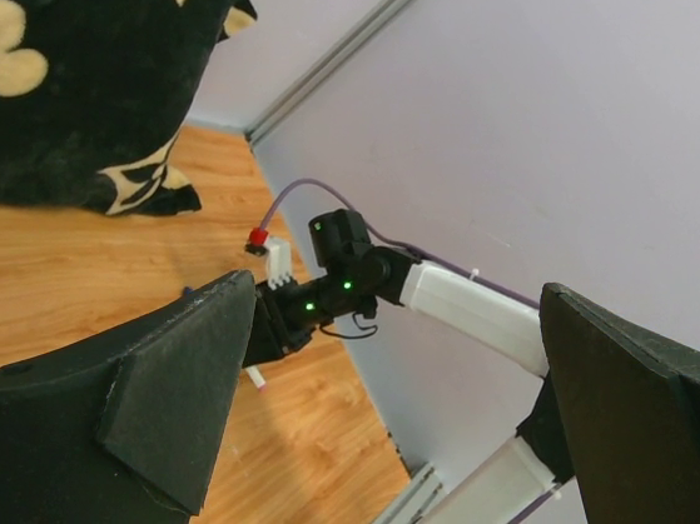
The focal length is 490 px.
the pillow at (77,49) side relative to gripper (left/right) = left
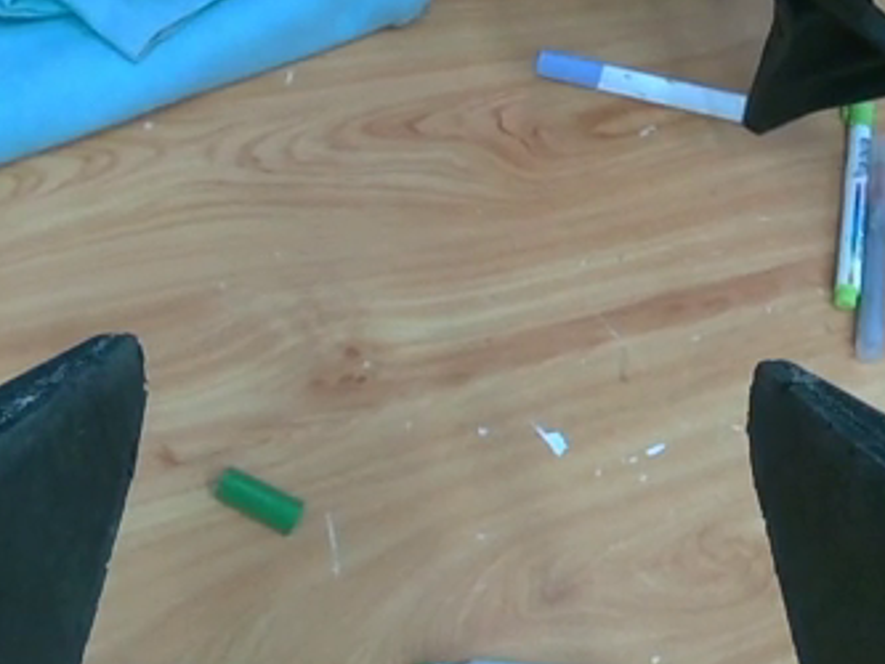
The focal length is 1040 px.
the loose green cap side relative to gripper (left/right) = left
